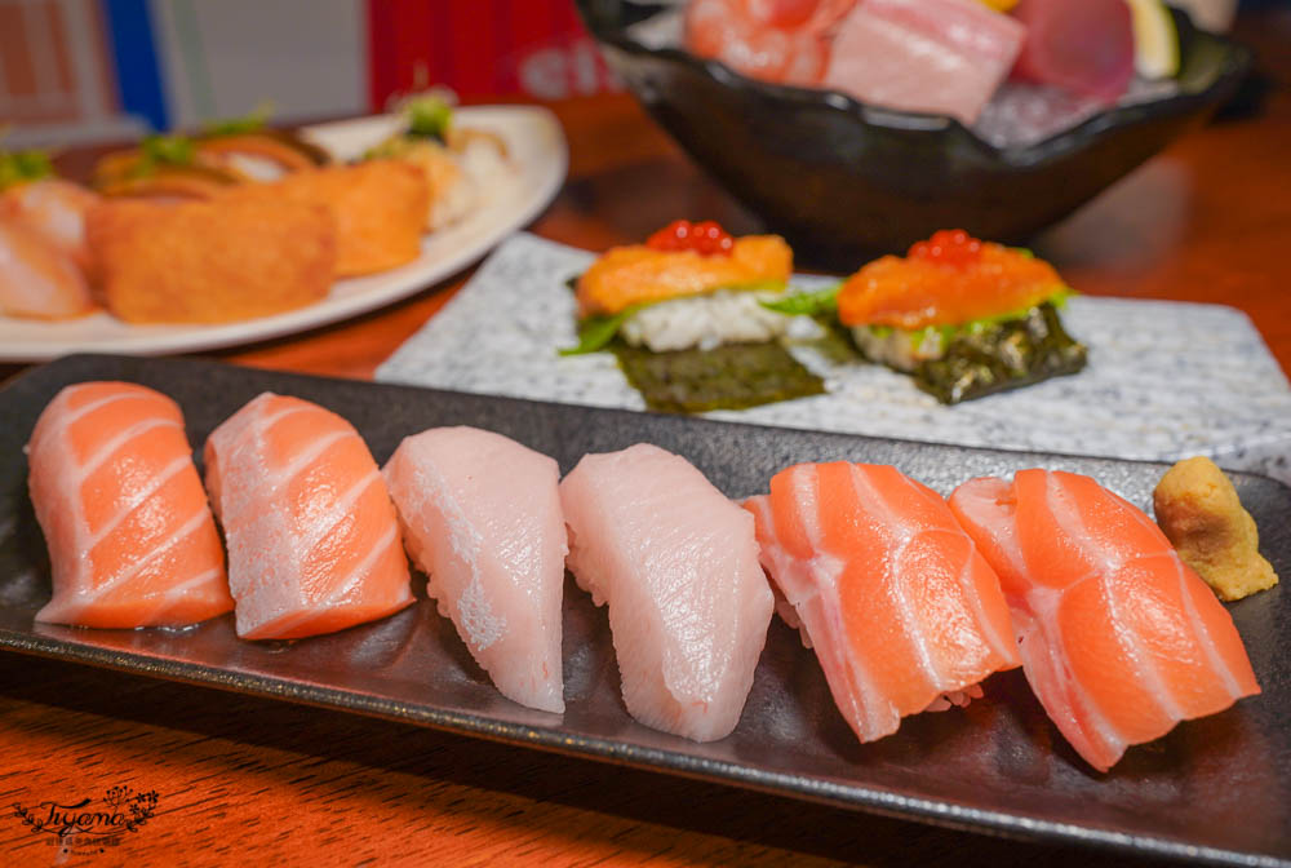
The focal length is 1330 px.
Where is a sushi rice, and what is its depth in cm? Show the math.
Location: (705, 322)
Edge pixels: (620, 330), (789, 317)
Size in pixels = sqrt((789 - 620)**2 + (330 - 317)**2) = 169 px
Real size ~ 5.0 cm
Distance from the camera = focal length * real size / size in pixels = 1330 * 5.0 / 169 = 39.3 cm
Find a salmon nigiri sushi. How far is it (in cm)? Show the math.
Location: (1103, 610)
Edge pixels: (994, 478), (1188, 718)
Size in pixels = sqrt((1188 - 994)**2 + (718 - 478)**2) = 309 px
Real size ~ 5.9 cm
Distance from the camera = focal length * real size / size in pixels = 1330 * 5.9 / 309 = 25.4 cm
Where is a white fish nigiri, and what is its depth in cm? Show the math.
Location: (669, 585)
Edge pixels: (622, 451), (723, 735)
Size in pixels = sqrt((723 - 622)**2 + (735 - 451)**2) = 301 px
Real size ~ 6.0 cm
Distance from the camera = focal length * real size / size in pixels = 1330 * 6.0 / 301 = 26.5 cm
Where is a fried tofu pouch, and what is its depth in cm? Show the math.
Location: (209, 258)
Edge pixels: (96, 258), (336, 253)
Size in pixels = sqrt((336 - 96)**2 + (258 - 253)**2) = 240 px
Real size ~ 7.6 cm
Distance from the camera = focal length * real size / size in pixels = 1330 * 7.6 / 240 = 42.1 cm
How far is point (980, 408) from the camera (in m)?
0.362
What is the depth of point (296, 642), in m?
0.277
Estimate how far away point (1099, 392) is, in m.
0.370
